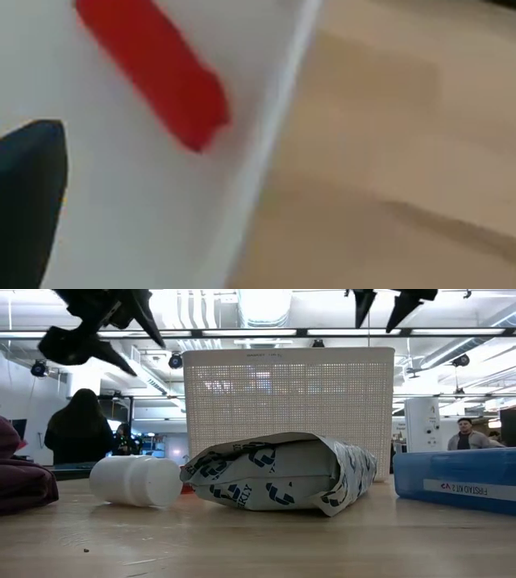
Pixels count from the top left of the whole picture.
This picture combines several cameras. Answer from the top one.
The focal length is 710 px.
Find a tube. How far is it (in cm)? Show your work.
Position in the image: (150, 59)
Edges: (130, 78), (183, 37)
Span in pixels = √((183 − 130)² + (78 − 37)²) = 67 px
Actual span ≈ 3.8 cm
Depth = focal length × actual span ÷ span in pixels = 710 × 3.8 ÷ 67 = 40.3 cm
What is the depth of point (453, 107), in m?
0.423
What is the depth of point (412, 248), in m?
0.395
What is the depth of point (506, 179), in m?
0.410
